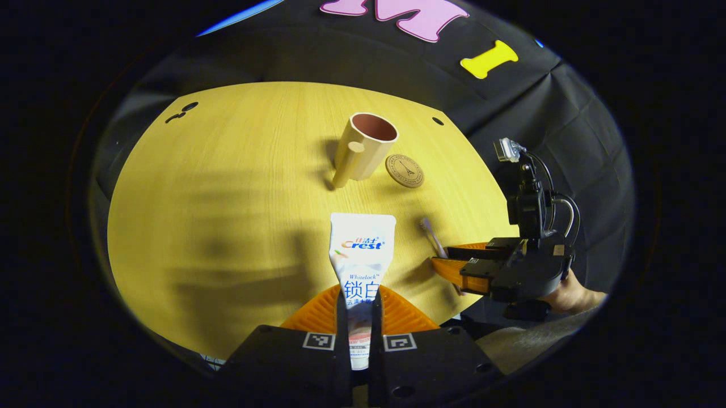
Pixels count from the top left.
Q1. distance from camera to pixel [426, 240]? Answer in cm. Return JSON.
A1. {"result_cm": 29.4}

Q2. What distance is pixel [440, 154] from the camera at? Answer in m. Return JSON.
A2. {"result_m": 0.450}

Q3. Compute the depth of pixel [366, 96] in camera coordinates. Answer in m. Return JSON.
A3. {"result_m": 0.482}

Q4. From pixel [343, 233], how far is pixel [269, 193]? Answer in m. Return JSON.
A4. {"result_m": 0.164}

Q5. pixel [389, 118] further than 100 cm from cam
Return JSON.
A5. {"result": false}

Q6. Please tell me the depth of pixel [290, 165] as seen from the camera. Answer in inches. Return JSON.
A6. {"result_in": 10.7}

